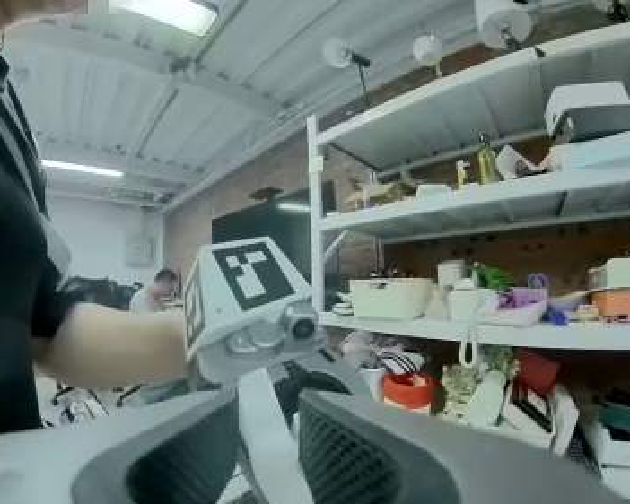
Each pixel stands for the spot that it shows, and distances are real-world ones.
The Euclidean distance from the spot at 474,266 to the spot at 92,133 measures 12.2 ft.
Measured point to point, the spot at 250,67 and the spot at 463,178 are 6.0 ft apart.
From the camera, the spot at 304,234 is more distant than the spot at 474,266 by 1.8 ft.
